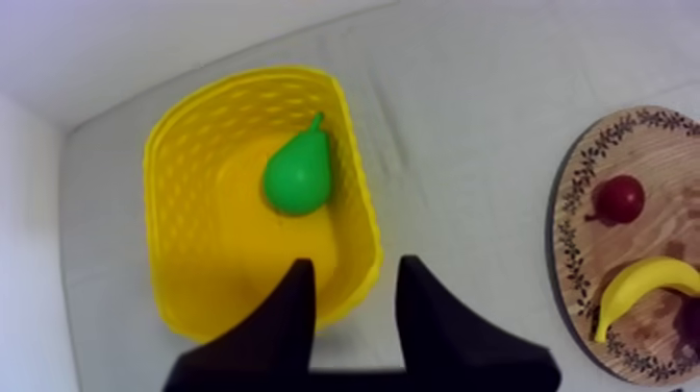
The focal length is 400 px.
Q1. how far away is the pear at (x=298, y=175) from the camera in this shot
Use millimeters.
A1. Its depth is about 354 mm.

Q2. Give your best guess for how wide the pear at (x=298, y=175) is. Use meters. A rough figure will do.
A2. Maybe 0.06 m.

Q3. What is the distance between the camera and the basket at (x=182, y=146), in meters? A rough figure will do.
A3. Depth: 0.36 m.

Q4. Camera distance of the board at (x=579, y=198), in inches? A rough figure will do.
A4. Looks like 14 in.

